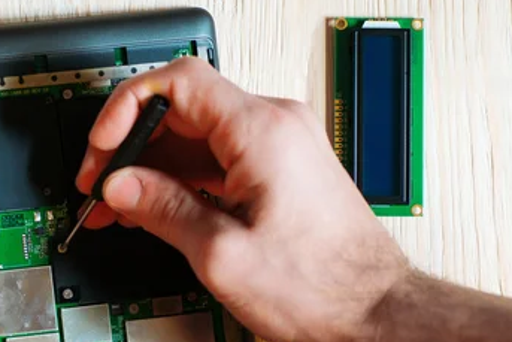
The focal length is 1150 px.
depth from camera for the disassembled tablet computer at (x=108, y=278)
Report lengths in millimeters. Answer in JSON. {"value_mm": 456}
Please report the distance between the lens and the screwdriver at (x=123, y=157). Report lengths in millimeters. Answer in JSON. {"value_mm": 420}
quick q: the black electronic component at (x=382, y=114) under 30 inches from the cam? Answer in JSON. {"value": true}
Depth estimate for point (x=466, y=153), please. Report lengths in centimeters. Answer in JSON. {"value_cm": 48.1}
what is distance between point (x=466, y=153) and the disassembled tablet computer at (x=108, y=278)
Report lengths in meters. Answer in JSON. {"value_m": 0.160}
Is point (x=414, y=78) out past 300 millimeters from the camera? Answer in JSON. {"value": true}
